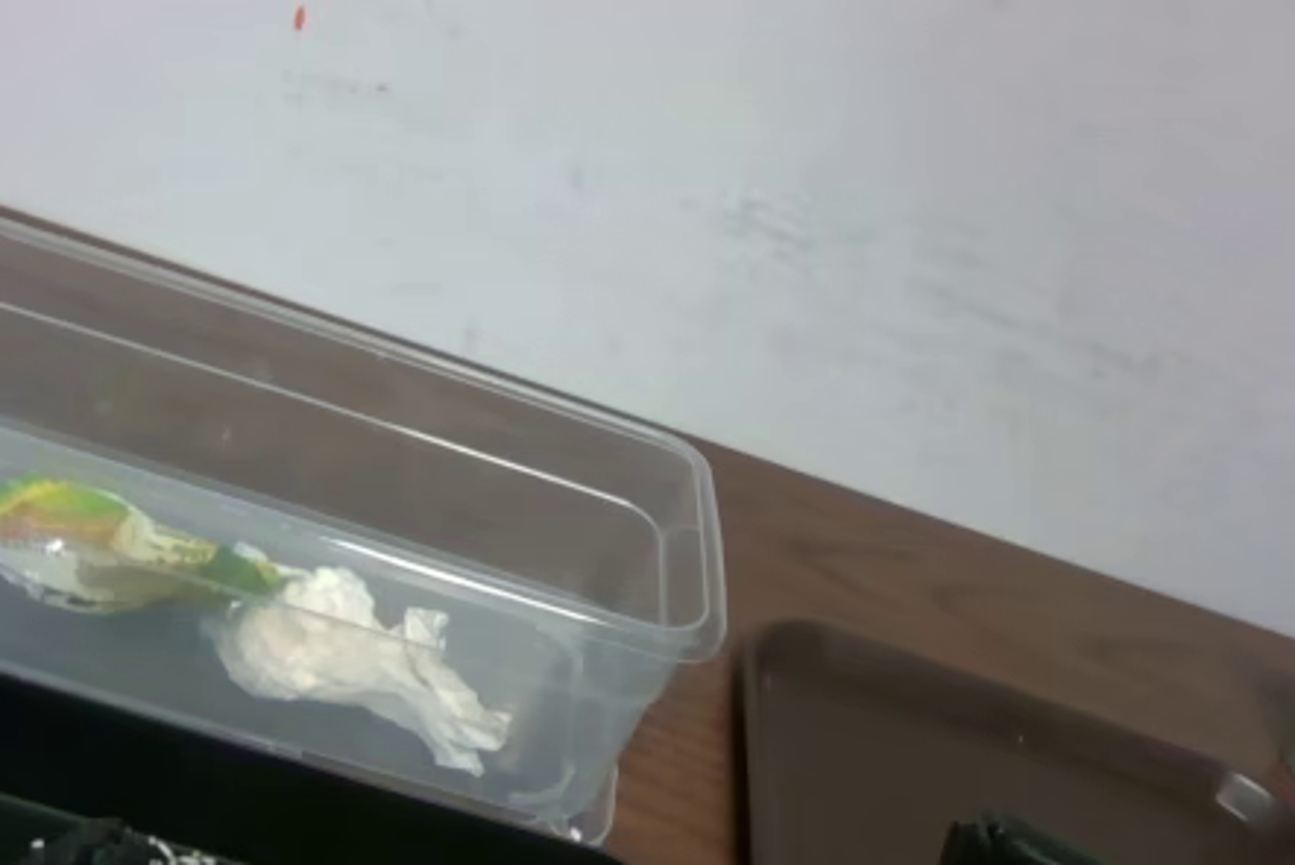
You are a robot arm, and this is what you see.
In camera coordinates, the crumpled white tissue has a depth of 305 mm.
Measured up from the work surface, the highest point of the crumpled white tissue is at 71 mm.
